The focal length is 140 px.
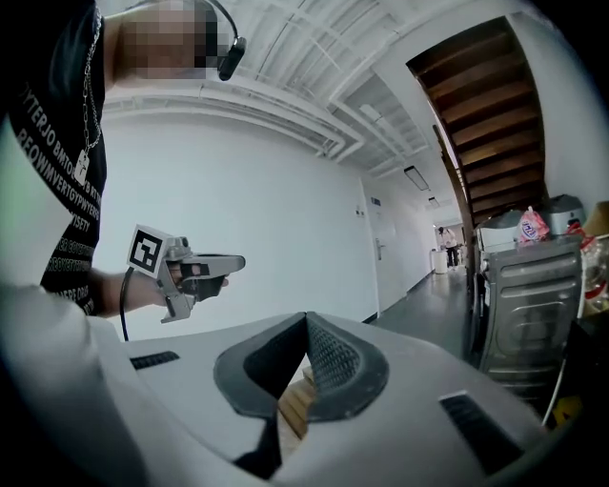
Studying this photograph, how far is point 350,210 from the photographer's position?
1826 mm

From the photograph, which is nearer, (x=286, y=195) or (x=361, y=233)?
(x=286, y=195)

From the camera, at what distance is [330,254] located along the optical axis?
59.33 inches

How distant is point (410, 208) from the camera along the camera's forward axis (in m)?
3.35

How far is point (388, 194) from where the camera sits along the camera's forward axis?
263.3 centimetres

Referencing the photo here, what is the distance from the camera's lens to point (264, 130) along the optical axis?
1.33 m

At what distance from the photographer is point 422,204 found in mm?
3986

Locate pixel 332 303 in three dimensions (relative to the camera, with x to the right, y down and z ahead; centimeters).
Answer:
(28.7, 62.6, 141.7)

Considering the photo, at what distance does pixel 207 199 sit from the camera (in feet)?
3.13

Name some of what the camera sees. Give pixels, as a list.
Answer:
- washing machine [529,305]

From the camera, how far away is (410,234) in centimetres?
299.8

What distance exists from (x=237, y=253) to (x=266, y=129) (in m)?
1.41

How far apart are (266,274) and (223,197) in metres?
0.71

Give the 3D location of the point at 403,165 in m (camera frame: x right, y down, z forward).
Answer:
(1.688, -1.335, 1.985)

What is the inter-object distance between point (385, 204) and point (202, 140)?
2.88m

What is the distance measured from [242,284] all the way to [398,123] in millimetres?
2672

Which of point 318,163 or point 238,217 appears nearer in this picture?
point 238,217

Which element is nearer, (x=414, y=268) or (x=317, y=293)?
(x=317, y=293)
